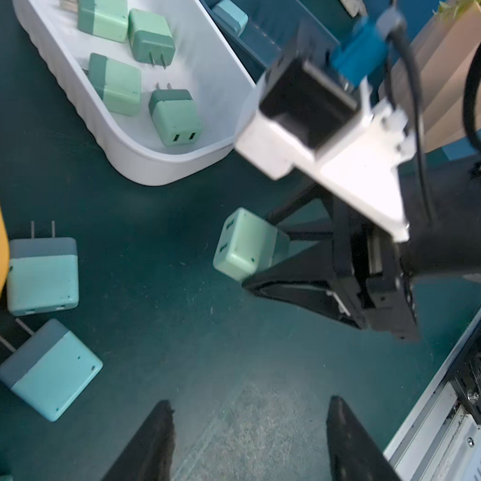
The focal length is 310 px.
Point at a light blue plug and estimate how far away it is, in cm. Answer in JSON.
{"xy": [53, 365], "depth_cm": 19.1}
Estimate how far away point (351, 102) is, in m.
0.105
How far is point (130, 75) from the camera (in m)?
0.290
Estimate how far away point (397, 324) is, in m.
0.161
